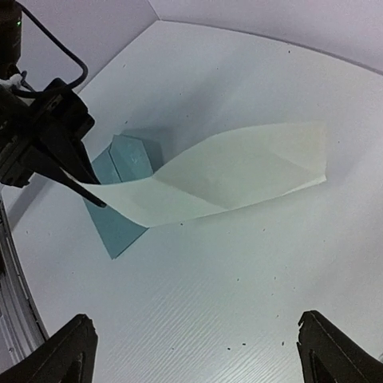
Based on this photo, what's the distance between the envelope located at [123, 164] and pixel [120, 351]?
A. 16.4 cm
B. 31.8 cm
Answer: B.
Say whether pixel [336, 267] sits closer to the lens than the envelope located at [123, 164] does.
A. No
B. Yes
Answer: B.
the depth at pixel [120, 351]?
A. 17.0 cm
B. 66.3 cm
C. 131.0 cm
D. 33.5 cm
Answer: D.
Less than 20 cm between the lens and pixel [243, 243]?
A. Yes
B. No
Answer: B.
